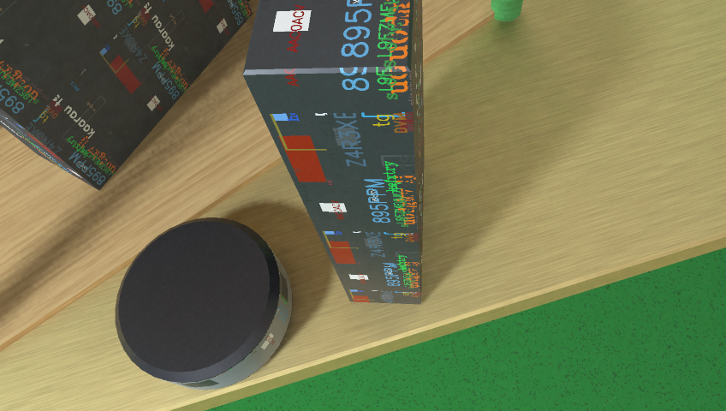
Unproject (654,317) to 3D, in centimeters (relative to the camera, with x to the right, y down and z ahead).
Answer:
(60.3, 23.1, 107.1)

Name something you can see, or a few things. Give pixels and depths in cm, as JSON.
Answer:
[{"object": "can", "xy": [204, 304], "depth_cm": 25.3}]

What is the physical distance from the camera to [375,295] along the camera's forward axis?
0.267 metres

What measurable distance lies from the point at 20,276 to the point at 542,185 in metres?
0.311

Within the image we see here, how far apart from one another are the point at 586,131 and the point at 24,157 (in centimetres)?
36.3

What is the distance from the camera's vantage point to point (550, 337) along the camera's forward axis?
3.530ft

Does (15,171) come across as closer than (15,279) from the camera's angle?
No

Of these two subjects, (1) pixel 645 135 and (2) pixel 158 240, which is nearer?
(2) pixel 158 240

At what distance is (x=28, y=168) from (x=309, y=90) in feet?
0.993

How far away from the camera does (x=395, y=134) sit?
0.135m

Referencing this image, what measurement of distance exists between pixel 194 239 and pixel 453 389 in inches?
35.50

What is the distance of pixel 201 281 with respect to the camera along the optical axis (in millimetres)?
258

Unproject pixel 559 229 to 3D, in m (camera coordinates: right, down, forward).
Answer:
(0.109, 0.013, 0.286)

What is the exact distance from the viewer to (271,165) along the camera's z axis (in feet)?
1.062

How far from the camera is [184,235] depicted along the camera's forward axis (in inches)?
10.68

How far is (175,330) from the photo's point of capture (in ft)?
0.815

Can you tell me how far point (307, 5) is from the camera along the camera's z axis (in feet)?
0.408

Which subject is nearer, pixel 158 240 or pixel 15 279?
pixel 158 240
